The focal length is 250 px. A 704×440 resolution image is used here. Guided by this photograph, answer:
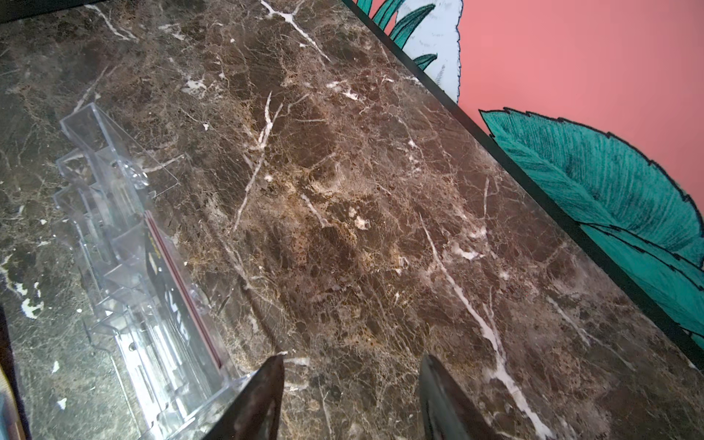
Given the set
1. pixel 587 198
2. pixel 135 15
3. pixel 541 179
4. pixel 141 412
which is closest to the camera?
pixel 141 412

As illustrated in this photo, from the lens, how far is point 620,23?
0.611 ft

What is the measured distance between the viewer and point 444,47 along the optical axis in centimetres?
31.2

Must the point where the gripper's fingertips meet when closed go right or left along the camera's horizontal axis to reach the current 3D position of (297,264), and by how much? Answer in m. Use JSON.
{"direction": "left", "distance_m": 0.049}

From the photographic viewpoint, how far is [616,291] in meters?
0.233

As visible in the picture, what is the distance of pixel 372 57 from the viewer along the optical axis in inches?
12.94

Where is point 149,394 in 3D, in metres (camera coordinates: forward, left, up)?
(0.196, 0.159, -0.125)

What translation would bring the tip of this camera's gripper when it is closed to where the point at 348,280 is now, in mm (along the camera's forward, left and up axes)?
(135, 1, 3)

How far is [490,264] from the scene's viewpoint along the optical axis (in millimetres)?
238

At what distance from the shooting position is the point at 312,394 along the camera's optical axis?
7.82 inches

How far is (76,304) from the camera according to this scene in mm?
217

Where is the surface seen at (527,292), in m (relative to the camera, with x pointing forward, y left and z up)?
(0.231, -0.168, -0.058)

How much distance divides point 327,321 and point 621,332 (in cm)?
26.5

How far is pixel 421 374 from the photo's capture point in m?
0.094

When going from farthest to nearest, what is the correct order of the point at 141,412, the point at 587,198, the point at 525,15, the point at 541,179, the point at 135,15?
the point at 135,15, the point at 541,179, the point at 587,198, the point at 525,15, the point at 141,412

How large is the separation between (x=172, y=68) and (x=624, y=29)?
454 mm

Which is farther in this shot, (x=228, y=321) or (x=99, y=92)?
(x=99, y=92)

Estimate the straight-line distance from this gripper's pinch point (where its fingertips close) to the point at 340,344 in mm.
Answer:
125

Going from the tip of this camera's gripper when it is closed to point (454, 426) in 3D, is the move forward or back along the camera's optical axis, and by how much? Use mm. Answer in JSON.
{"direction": "back", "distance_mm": 31}

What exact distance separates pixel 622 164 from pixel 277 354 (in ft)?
1.140

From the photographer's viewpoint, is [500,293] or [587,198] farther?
[587,198]

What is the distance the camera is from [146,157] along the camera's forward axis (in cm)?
26.8

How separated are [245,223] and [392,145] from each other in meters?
0.178

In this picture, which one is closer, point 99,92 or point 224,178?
point 224,178

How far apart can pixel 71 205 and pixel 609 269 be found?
540 mm

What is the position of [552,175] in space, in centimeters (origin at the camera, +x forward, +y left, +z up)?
(28.0, -23.2, 5.4)

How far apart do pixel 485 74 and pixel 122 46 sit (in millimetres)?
463
